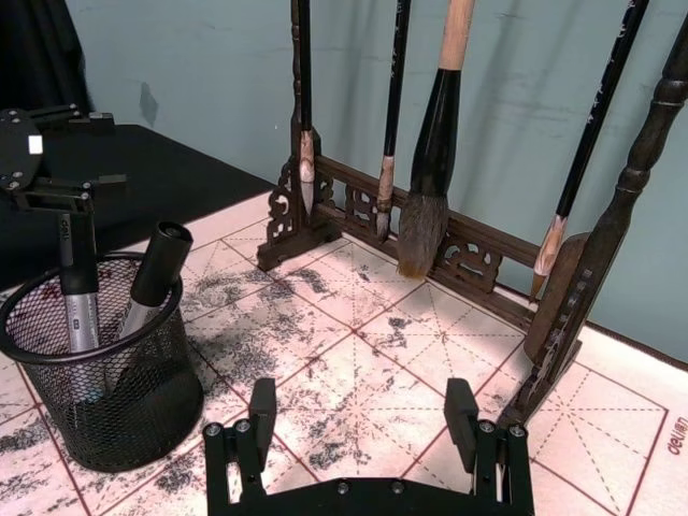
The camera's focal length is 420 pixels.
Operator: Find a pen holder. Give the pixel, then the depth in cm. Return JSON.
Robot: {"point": [102, 371], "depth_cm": 20.0}
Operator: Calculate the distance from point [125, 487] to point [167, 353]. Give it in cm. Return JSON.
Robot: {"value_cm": 8.2}
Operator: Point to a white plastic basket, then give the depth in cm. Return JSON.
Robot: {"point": null, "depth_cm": null}
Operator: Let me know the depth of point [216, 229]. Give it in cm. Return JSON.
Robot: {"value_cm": 47.2}
